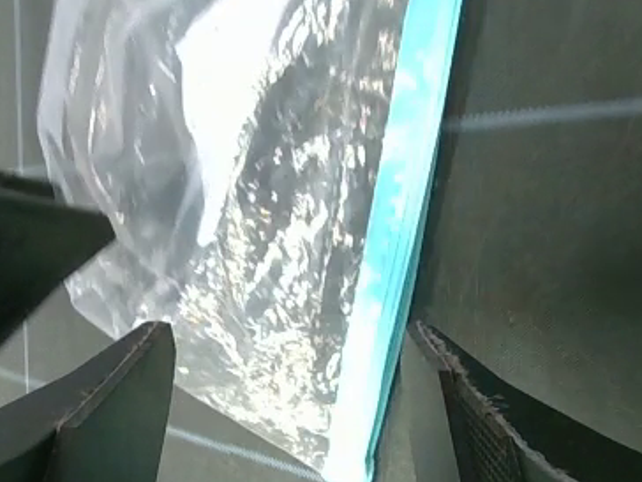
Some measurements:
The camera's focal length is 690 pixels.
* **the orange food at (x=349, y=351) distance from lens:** not in view
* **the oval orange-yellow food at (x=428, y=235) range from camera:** not in frame
* **camera range to point (x=505, y=424):** 0.09 metres
